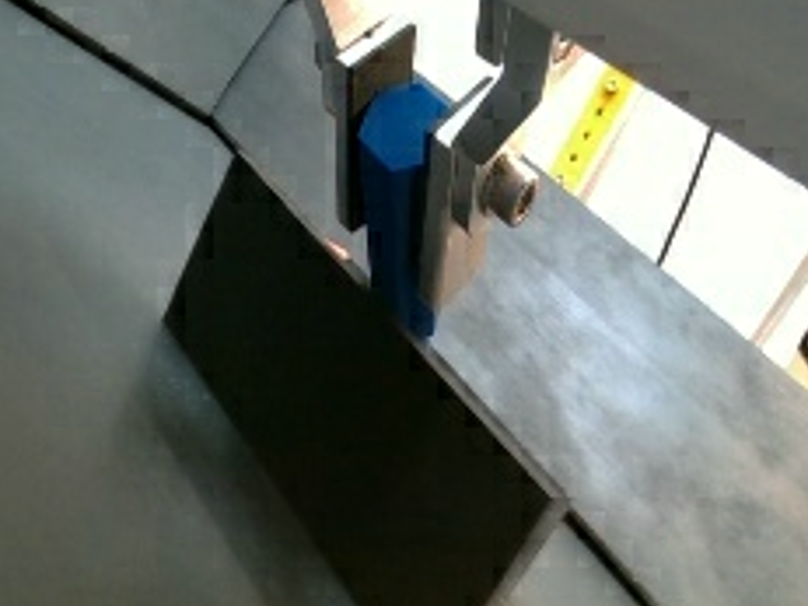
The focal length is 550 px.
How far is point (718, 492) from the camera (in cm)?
34.5
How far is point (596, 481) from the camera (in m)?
0.345
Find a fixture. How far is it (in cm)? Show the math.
Location: (341, 460)
Endpoints: (187, 264), (492, 602)
Span in pixels = sqrt((492 - 187)**2 + (602 - 264)**2) = 455 px
Physical span ~ 11.9 cm
Distance from the camera = focal length * physical span / span in pixels = 550 * 11.9 / 455 = 14.4 cm
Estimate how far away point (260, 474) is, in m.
0.155
